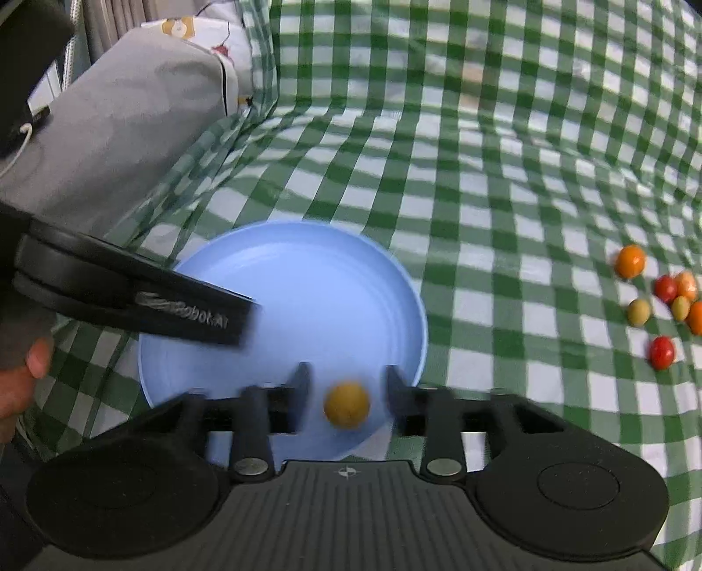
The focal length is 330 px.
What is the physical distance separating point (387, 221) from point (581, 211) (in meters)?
0.249

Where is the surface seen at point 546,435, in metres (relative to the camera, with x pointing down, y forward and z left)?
(0.033, 0.061, -0.046)

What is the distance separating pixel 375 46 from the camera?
16.16 inches

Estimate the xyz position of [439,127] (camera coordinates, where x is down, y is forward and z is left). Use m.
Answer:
(-0.240, 0.419, -0.132)

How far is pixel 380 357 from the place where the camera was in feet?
0.693

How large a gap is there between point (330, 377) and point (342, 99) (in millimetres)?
463

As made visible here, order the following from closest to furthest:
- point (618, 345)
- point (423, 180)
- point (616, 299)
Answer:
point (618, 345)
point (616, 299)
point (423, 180)

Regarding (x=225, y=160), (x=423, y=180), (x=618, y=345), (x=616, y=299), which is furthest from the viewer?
(x=225, y=160)

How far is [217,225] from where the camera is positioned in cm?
28.8

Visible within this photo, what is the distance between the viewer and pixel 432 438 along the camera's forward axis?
0.069 metres

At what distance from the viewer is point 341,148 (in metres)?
0.378

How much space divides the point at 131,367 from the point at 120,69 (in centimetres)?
36.1

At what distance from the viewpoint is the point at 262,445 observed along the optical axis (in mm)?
65

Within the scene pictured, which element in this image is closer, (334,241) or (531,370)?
(531,370)

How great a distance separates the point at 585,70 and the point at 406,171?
14.85 inches

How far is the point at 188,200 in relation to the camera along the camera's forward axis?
0.308m

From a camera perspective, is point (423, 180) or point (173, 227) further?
point (423, 180)

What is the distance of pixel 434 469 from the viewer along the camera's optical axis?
0.057m

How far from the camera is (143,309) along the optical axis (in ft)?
0.323

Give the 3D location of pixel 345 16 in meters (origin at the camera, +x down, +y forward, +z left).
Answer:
(-0.437, 0.380, 0.003)

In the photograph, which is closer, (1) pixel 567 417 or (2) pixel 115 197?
(1) pixel 567 417

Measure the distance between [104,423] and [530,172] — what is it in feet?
1.710

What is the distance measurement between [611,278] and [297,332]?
311 mm
